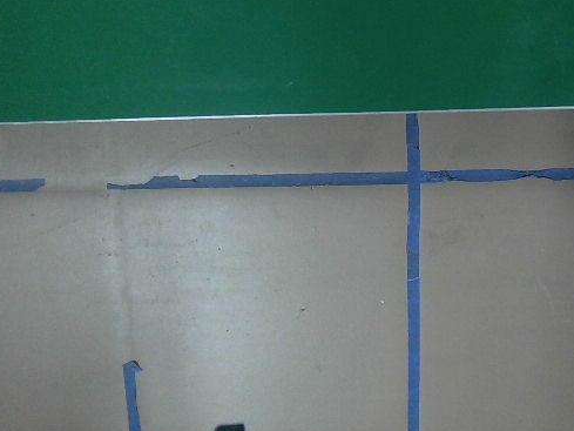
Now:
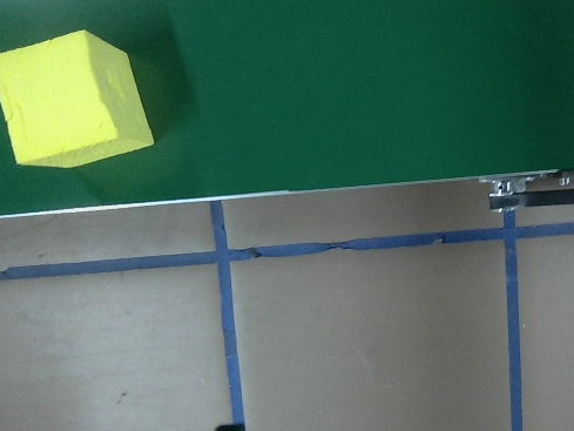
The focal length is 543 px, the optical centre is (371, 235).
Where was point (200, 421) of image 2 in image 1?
[375, 342]
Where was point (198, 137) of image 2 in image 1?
[436, 44]
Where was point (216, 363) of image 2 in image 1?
[397, 285]
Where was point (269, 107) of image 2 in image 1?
[512, 15]
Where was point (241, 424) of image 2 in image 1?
[415, 348]
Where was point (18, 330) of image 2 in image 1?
[204, 239]
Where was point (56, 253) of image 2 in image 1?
[249, 163]
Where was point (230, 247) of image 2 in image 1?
[423, 168]
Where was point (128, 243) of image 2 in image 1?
[321, 158]
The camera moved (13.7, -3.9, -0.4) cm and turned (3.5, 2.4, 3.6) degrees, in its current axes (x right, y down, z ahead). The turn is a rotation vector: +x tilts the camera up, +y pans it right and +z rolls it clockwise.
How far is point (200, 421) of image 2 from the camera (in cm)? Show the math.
Match in image 1: (375, 342)
Lens distortion: small
Corrected for the turn = (375, 342) rotated by (-3.5, -2.4, -3.6) degrees = (360, 377)
Parallax in x = 360 - 200 = 160 px
Pixels from centre = 360 - 371 = -11 px
Depth = (focal length × move right - pixels from centre × move ahead) / parallax = (543 × 13.7 - (-11) × (-0.4)) / 160 = (7439.1 - 4.4) / 160 = 7434.7 / 160 = 46.5 cm
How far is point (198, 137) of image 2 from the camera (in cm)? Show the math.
Match in image 1: (436, 44)
Lens distortion: small
Corrected for the turn = (436, 44) rotated by (-3.5, -2.4, -3.6) degrees = (401, 78)
Parallax in x = 401 - 198 = 203 px
Pixels from centre = 401 - 371 = 30 px
Depth = (focal length × move right - pixels from centre × move ahead) / parallax = (543 × 13.7 - 30 × (-0.4)) / 203 = (7439.1 - (-12)) / 203 = 7451.1 / 203 = 36.7 cm
